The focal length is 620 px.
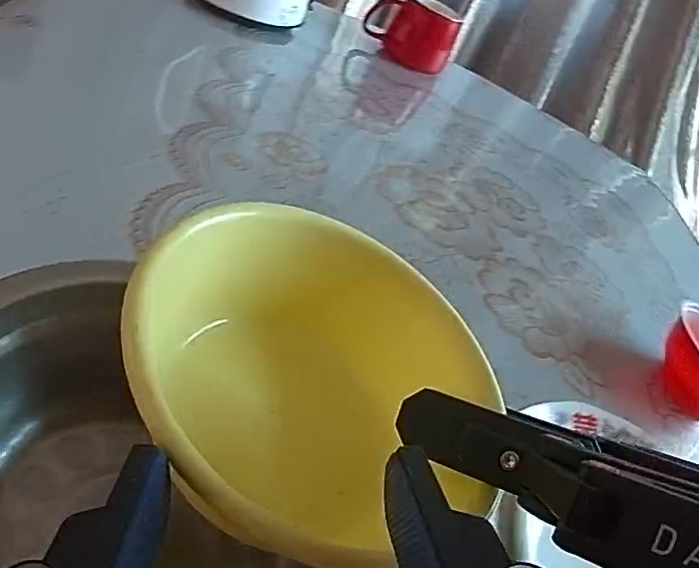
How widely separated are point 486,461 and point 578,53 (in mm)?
1920

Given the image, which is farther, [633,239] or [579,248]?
[633,239]

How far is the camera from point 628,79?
173.7cm

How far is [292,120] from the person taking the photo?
0.49 meters

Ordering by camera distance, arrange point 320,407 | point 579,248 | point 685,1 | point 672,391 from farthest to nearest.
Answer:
point 685,1 → point 579,248 → point 672,391 → point 320,407

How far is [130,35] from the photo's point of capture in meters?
0.48

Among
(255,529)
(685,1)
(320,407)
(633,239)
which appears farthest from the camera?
(685,1)

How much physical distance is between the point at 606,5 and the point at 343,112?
1.56 meters

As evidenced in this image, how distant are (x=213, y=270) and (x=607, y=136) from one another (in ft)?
6.27

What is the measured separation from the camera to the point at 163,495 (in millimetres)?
102

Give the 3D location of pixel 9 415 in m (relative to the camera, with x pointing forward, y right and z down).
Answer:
(0.182, -0.114, 0.045)

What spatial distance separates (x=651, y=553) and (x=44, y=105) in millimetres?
402

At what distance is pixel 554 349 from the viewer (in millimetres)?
423

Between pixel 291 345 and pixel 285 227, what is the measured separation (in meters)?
0.04

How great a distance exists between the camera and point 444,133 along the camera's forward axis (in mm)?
627

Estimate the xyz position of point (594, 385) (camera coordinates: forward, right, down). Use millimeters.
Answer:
(416, 179, 72)

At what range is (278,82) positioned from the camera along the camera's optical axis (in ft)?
1.76

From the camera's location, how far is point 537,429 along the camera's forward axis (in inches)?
5.73

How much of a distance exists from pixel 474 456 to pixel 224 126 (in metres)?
0.34

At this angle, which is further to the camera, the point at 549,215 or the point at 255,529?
the point at 549,215

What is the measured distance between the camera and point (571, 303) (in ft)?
1.60

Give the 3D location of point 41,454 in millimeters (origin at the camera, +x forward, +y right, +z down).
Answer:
(193, -109, 61)

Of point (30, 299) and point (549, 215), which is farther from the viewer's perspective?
point (549, 215)
